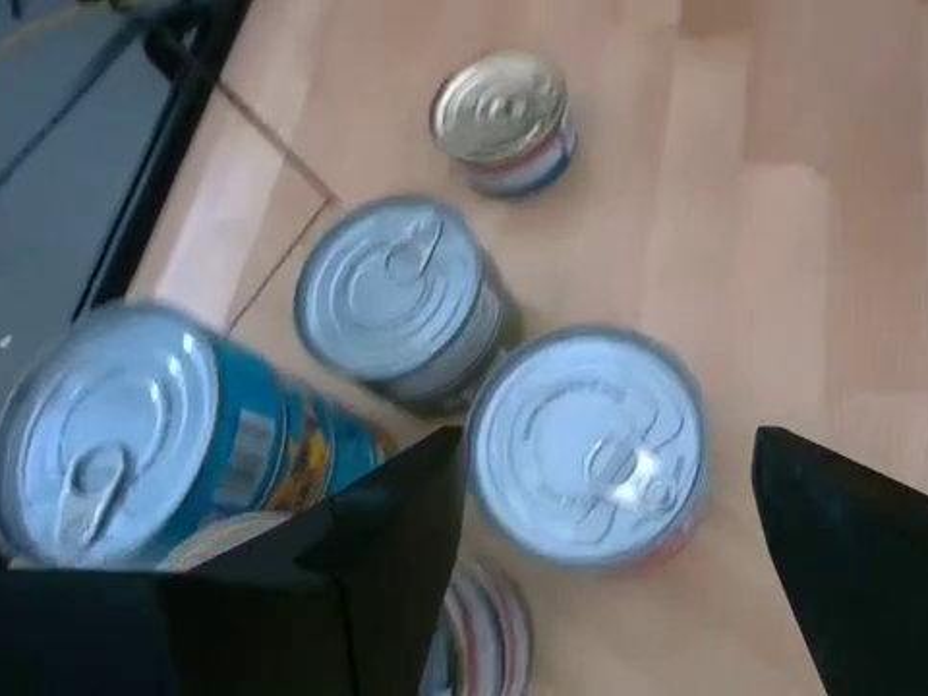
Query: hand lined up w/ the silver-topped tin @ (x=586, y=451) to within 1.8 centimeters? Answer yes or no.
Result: No.
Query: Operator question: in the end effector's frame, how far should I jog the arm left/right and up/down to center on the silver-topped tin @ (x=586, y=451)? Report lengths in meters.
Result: Right: 0.003 meters, down: 0.040 meters.
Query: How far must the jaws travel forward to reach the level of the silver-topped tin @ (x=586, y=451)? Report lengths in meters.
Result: About 0.078 meters.
